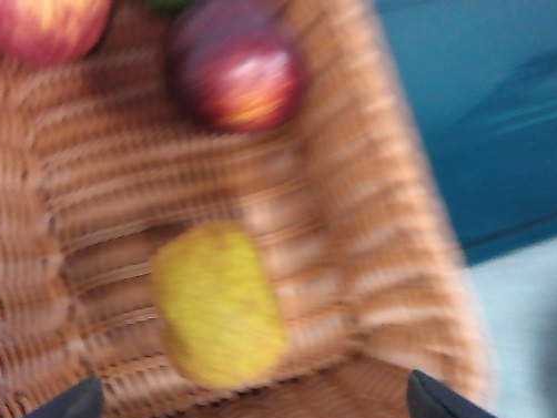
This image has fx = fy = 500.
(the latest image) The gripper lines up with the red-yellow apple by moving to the left.
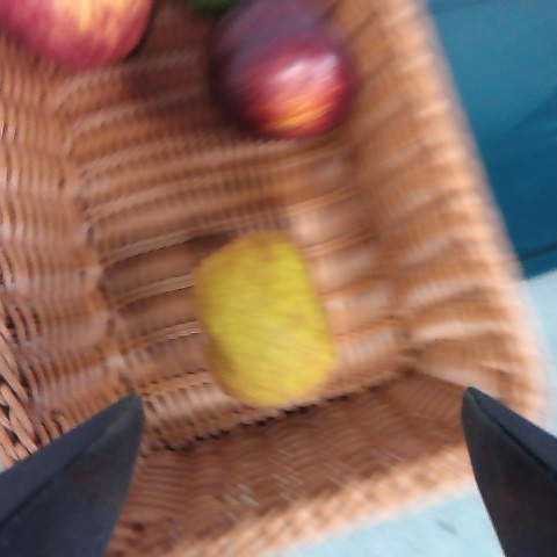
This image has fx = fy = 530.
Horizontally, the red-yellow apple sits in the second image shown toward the left.
